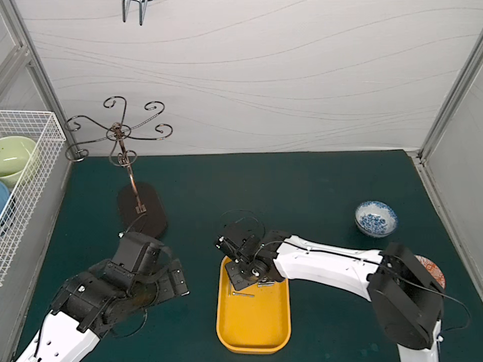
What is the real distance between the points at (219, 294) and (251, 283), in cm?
9.2
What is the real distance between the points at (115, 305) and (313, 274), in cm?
30.3
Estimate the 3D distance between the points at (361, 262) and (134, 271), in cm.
33.9
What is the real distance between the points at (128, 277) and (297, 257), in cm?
27.0
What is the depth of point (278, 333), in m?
0.862
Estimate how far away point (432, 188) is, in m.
1.214
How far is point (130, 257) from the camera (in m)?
0.549
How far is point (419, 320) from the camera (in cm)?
50.1
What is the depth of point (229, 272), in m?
0.818
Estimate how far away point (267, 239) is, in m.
0.681
